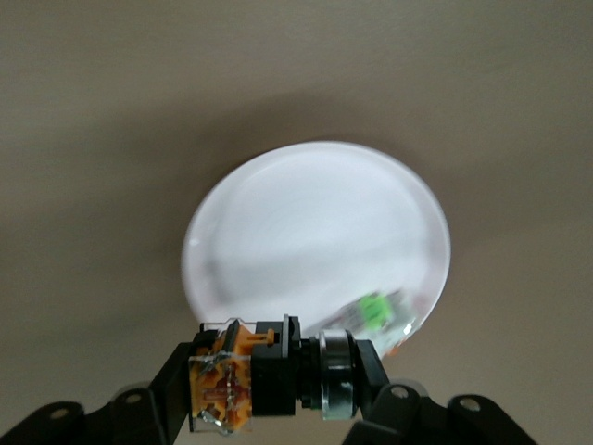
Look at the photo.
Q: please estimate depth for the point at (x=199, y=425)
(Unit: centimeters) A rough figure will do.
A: 13
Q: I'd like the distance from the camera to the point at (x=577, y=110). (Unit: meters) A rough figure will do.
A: 0.23
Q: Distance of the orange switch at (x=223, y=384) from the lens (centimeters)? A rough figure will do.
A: 13
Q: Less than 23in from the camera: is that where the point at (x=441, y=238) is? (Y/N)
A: Y
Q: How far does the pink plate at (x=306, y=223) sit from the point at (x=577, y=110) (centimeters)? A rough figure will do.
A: 19
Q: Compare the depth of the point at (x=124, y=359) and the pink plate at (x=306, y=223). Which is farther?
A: point at (x=124, y=359)
